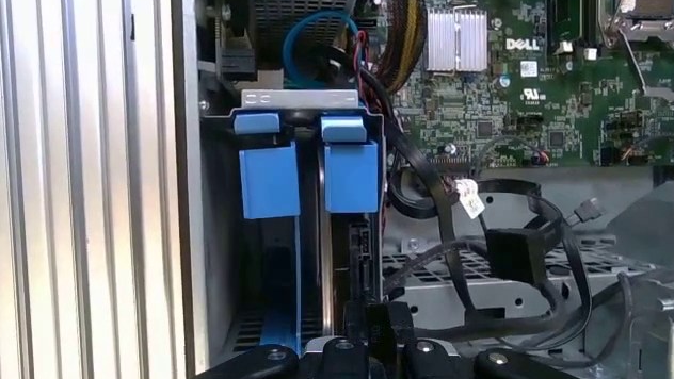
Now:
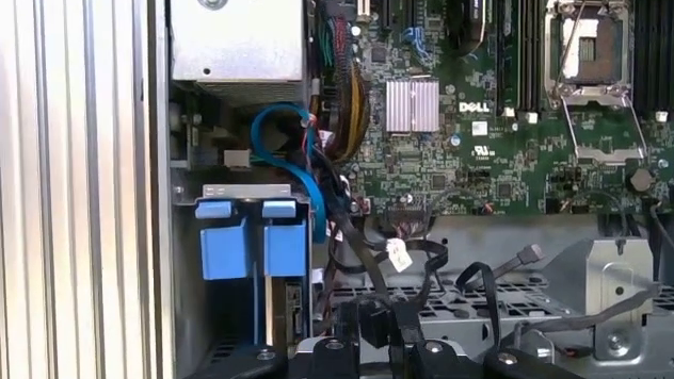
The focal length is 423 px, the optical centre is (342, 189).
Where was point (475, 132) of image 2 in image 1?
[523, 73]
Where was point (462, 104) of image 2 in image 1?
[509, 41]
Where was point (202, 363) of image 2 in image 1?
[228, 341]
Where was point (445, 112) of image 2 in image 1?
[491, 49]
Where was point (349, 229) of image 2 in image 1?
[420, 160]
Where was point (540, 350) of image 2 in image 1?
[664, 302]
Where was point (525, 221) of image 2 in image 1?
[576, 175]
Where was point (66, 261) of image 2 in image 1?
[43, 233]
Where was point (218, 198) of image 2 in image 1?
[261, 108]
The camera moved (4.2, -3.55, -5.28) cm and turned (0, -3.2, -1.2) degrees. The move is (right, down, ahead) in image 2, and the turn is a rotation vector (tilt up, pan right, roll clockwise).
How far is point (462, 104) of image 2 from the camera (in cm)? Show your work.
Match in image 1: (509, 41)
Lens distortion: small
With the camera's turn undone = (509, 41) rotated by (0, 3.2, 1.2) degrees = (540, 41)
Shift in x = 540 - 462 = 78 px
Pixels from centre = 540 - 342 = 198 px
Depth = (focal length * move right - pixels from centre * move ahead) / shift = (423 * 4.2 - 198 * (-5.28)) / 78 = (1776.6 - (-1045.44)) / 78 = 2822.04 / 78 = 36.2 cm
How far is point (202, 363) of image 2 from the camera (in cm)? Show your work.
Match in image 1: (228, 341)
Lens distortion: small
With the camera's turn undone = (228, 341) rotated by (0, 3.2, 1.2) degrees = (250, 337)
Shift in x = 250 - 202 = 48 px
Pixels from centre = 250 - 342 = -92 px
Depth = (focal length * move right - pixels from centre * move ahead) / shift = (423 * 4.2 - (-92) * (-5.28)) / 48 = (1776.6 - 485.76) / 48 = 1290.84 / 48 = 26.9 cm
